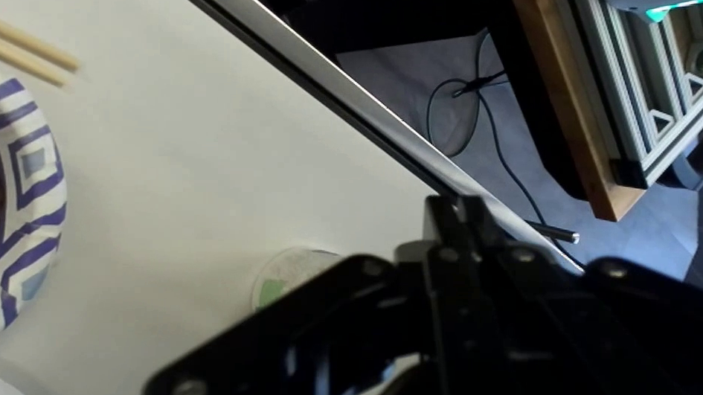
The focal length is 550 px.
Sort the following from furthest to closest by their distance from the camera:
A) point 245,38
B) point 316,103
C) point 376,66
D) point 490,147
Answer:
1. point 490,147
2. point 376,66
3. point 245,38
4. point 316,103

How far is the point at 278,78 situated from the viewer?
0.300 meters

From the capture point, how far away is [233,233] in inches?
12.19

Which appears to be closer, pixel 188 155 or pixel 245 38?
pixel 188 155

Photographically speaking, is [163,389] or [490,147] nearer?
[163,389]

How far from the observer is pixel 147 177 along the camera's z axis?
0.927 feet

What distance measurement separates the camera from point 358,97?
380 mm

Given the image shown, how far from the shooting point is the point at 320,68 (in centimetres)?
36.0

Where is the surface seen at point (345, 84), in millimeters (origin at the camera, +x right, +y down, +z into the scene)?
(-4, -78, 373)

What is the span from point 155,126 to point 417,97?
3.609 feet

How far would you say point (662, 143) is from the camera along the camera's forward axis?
0.594 meters

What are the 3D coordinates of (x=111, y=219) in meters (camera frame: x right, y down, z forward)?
(-0.121, 0.011, 0.277)

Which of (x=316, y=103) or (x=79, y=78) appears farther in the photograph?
(x=316, y=103)

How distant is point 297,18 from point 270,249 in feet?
2.654

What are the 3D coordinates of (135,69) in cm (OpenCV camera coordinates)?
(-10.7, -6.4, 26.9)

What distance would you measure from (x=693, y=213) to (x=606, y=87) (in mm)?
1996

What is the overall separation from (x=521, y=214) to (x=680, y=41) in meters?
0.985

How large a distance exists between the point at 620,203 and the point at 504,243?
0.575 m

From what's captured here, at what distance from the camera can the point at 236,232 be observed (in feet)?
1.017

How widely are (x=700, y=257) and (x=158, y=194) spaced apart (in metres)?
2.575

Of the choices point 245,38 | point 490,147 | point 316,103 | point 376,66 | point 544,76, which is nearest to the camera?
point 316,103

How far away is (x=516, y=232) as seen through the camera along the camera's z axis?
485 millimetres

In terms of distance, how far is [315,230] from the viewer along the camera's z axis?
13.15 inches
